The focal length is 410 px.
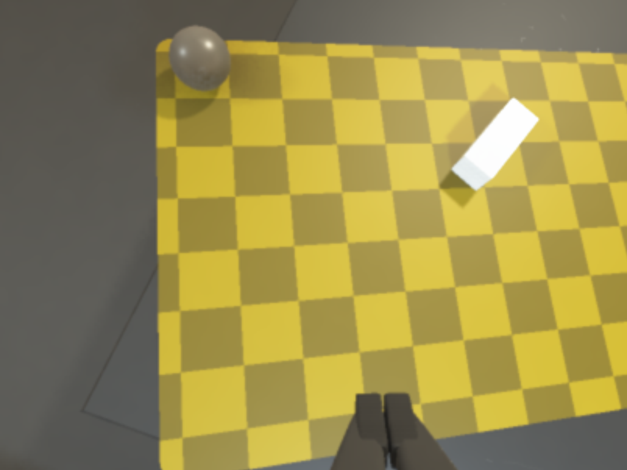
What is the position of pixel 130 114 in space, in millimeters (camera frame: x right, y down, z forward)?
(-542, -356, 1280)

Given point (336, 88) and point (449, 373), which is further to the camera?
point (336, 88)

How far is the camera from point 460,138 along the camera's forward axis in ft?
1.043

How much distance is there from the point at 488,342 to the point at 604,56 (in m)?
0.285

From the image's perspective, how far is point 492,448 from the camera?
25.9cm

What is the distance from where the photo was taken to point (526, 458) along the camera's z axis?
0.259 metres

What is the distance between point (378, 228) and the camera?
0.291 meters

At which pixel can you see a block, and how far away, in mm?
(495, 144), 292 mm

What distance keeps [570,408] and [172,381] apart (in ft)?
0.883

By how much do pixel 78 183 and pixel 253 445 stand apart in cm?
117.8

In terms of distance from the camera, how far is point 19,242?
1152mm

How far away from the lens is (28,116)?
1.247 meters

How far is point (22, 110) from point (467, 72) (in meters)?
1.341

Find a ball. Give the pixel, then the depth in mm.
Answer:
[200,58], 270 mm

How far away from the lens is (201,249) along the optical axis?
10.81 inches

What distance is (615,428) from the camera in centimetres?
27.0

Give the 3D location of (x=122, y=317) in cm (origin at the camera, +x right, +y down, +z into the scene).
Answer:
(-50.7, 22.4, 112.6)
